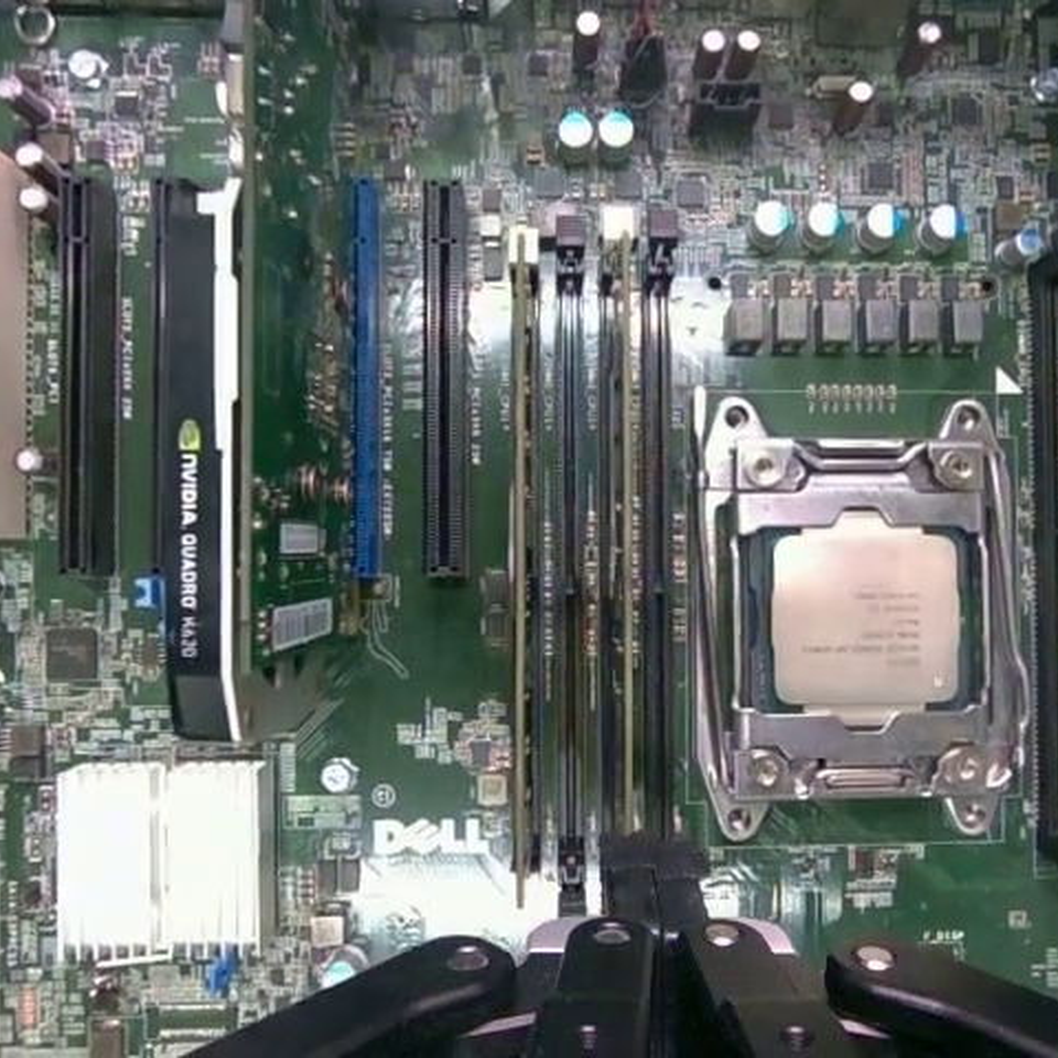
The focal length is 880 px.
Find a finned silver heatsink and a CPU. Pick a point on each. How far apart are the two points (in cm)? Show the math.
Finned silver heatsink: pixel (159, 847), depth: about 19.1 cm
CPU: pixel (867, 620), depth: about 19.9 cm
Offset in the image plane: about 16.6 cm
Depth offset = 19.9 - 19.1 = 0.8 cm
Total distance = sqrt(offset in the image plane^2 + depth offset^2) = sqrt(16.6^2 + 0.8^2) = 16.6 cm
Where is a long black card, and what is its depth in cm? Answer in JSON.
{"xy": [197, 441], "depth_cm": 13.4}
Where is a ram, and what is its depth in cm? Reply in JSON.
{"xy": [609, 554], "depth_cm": 20.3}
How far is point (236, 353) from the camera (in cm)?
13.4
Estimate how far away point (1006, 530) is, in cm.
20.7
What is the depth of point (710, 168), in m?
0.208
